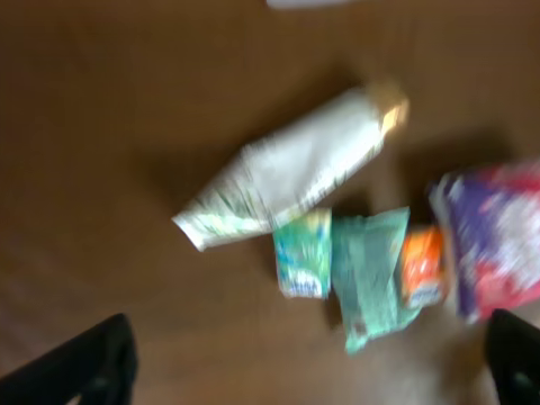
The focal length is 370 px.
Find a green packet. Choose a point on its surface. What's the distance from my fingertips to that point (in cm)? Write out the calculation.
Where the fingertips would meet: pixel (309, 333), depth ~ 9.5 cm
Green packet: pixel (303, 237), depth ~ 31.3 cm
Forward = object depth - fingertip depth = 31.3 - 9.5 = 21.8 cm
Right of the fingertips ~ -0.8 cm
Down from the fingertips ~ -0.5 cm
Distance = sqrt(forward**2 + right**2 + down**2) = sqrt(21.8**2 + (-0.8)**2 + (-0.5)**2) = 21.8 cm
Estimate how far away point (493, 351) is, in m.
0.090
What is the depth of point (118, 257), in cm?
31.5
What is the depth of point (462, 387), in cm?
41.1
